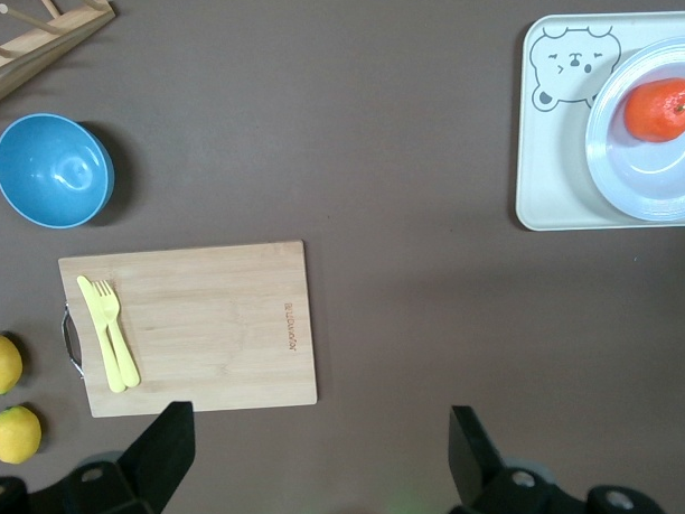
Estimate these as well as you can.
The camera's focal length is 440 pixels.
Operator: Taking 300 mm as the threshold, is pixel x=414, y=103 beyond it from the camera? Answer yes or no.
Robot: yes
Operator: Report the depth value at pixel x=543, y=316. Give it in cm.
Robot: 61.1 cm
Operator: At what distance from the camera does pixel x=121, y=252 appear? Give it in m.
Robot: 0.595 m
